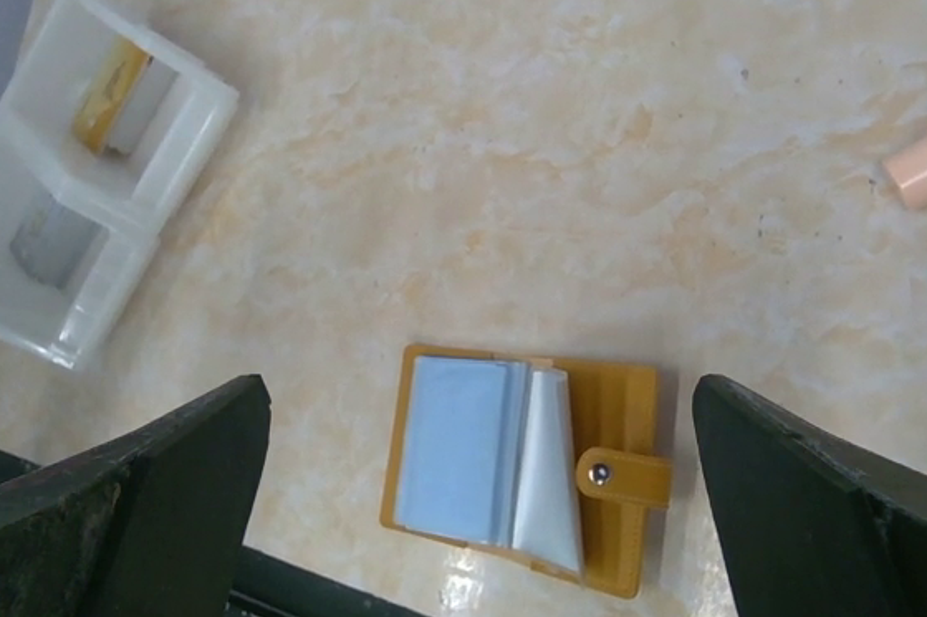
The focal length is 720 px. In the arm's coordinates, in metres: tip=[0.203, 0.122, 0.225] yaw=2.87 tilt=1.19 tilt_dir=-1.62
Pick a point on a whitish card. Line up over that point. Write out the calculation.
Whitish card: at (552, 467)
Going straight down, the gripper lands at: (707, 439)
Gap right in the image ≈ -0.065 m
Gap up in the image ≈ -0.013 m
Image right, in the arm's axes = (cos(yaw), sin(yaw)) = (cos(2.87), sin(2.87)) = (-0.963, 0.268)
Image up, in the arm's axes = (-sin(yaw), cos(yaw)) = (-0.268, -0.963)
Move = gap right * image right + gap up * image up = -0.065 * (-0.963, 0.268) + (-0.013) * (-0.268, -0.963) = (0.066, -0.005) m
Goal = tip + move = (0.203, 0.122) + (0.066, -0.005) = (0.269, 0.117) m
Distance to move = sqrt(0.066^2 + (-0.005)^2) = 0.066 m
Lined up to begin with (within 0.02 m)? 0.066 >= 0.02, so no
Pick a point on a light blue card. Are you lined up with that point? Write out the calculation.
Light blue card: at (456, 445)
Going straight down, the gripper lands at: (707, 439)
Gap right in the image ≈ -0.131 m
Gap up in the image ≈ -0.001 m
Image right, in the arm's axes = (cos(yaw), sin(yaw)) = (cos(2.87), sin(2.87)) = (-0.963, 0.268)
Image up, in the arm's axes = (-sin(yaw), cos(yaw)) = (-0.268, -0.963)
Move = gap right * image right + gap up * image up = -0.131 * (-0.963, 0.268) + (-0.001) * (-0.268, -0.963) = (0.126, -0.034) m
Goal = tip + move = (0.203, 0.122) + (0.126, -0.034) = (0.329, 0.088) m
Distance to move = sqrt(0.126^2 + (-0.034)^2) = 0.131 m
Lined up (within 0.02 m)? 0.131 >= 0.02, so no
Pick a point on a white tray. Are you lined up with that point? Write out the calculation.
White tray: at (191, 148)
Going straight down, the gripper lands at: (707, 439)
Gap right in the image ≈ -0.332 m
Gap up in the image ≈ 0.203 m
Image right, in the arm's axes = (cos(yaw), sin(yaw)) = (cos(2.87), sin(2.87)) = (-0.963, 0.268)
Image up, in the arm's axes = (-sin(yaw), cos(yaw)) = (-0.268, -0.963)
Move = gap right * image right + gap up * image up = -0.332 * (-0.963, 0.268) + 0.203 * (-0.268, -0.963) = (0.265, -0.284) m
Goal = tip + move = (0.203, 0.122) + (0.265, -0.284) = (0.468, -0.162) m
Distance to move = sqrt(0.265^2 + (-0.284)^2) = 0.388 m
Lined up (within 0.02 m)? 0.388 >= 0.02, so no
